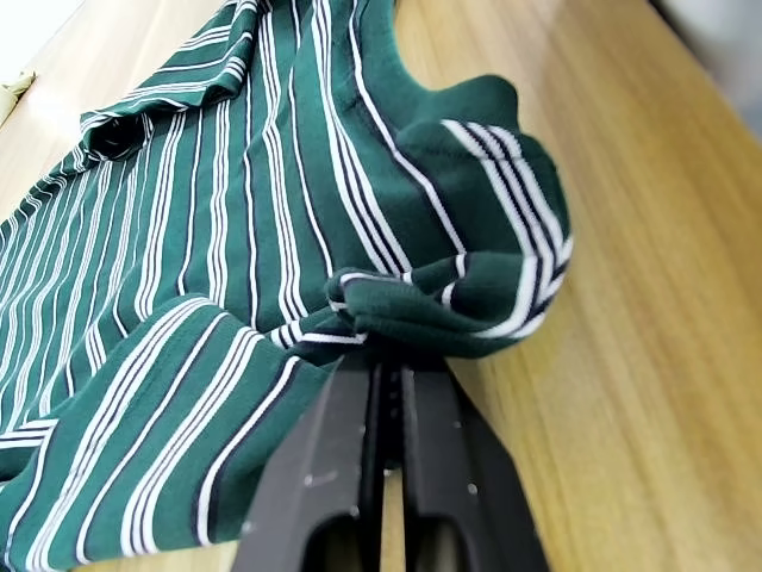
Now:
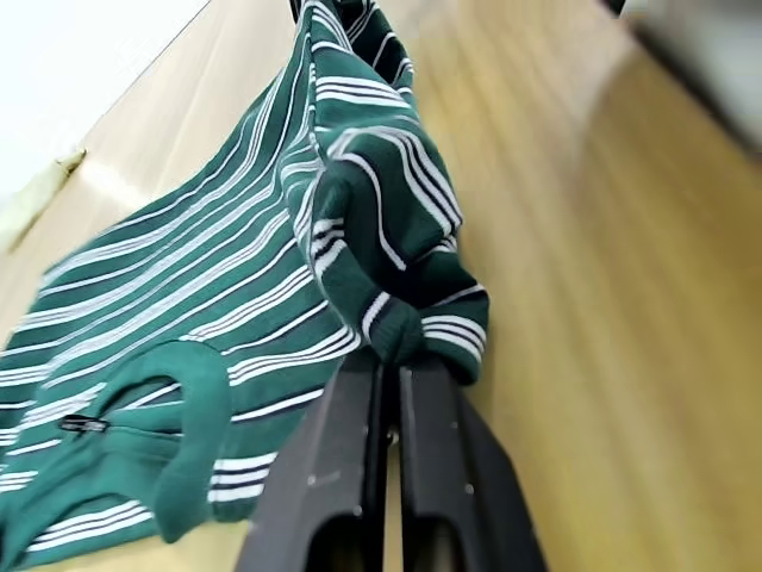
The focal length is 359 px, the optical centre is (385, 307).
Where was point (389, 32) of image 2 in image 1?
out of view
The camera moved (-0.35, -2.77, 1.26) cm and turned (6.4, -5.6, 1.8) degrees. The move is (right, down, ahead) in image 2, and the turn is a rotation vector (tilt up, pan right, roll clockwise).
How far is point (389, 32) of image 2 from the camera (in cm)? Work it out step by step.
In image 1: out of view, so can't triangulate
Depth ≈ 18.7 cm
